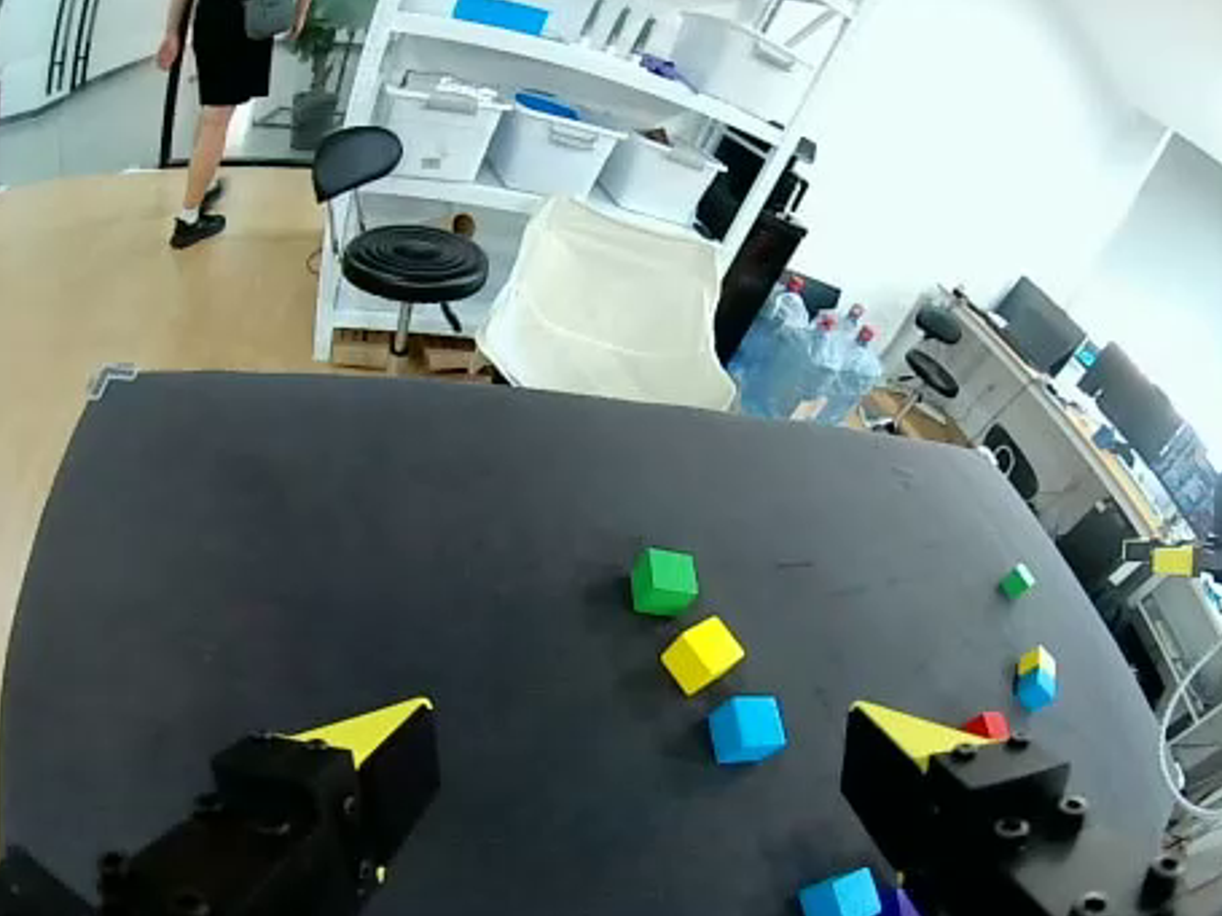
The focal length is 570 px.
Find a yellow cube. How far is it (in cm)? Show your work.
Location: (705, 651)
Edge pixels: (671, 676), (730, 634)
Size in pixels = sqrt((730 - 671)^2 + (676 - 634)^2) = 72 px
Real size: about 4.3 cm
Depth = focal length * real size / size in pixels = 570 * 4.3 / 72 = 34.0 cm
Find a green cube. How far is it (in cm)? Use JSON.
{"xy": [662, 584], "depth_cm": 33.4}
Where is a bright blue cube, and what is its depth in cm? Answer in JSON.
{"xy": [1032, 686], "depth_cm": 43.5}
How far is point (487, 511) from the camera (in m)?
0.354
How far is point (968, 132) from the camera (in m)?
1.899
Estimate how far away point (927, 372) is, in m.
2.360
